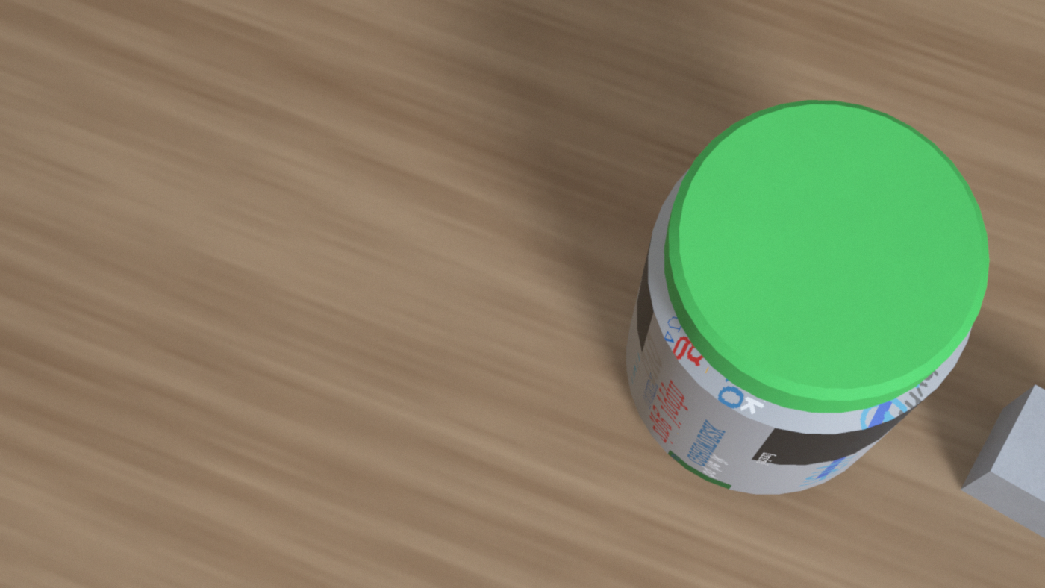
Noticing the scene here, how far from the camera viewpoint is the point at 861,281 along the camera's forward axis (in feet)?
0.98

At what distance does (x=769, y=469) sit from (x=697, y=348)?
0.06 meters

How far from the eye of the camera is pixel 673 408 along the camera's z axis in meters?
0.34

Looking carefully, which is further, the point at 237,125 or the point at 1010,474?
the point at 237,125

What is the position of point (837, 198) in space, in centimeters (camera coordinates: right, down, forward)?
(6.6, -2.0, 30.4)

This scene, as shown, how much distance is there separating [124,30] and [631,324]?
179mm

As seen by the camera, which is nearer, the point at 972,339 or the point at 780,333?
the point at 780,333

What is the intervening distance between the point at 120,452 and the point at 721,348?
0.587ft

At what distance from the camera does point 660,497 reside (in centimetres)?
38.5

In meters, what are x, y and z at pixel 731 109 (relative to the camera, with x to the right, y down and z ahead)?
(0.061, -0.054, 0.420)

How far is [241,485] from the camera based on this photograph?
387 mm

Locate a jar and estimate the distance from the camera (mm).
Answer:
(802, 294), 298 mm

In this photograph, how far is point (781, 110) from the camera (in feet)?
1.02

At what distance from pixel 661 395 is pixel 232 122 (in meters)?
0.16

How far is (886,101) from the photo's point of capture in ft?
1.38

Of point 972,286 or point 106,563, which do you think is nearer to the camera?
point 972,286

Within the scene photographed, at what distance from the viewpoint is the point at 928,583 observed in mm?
378

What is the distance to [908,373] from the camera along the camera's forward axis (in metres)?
0.29
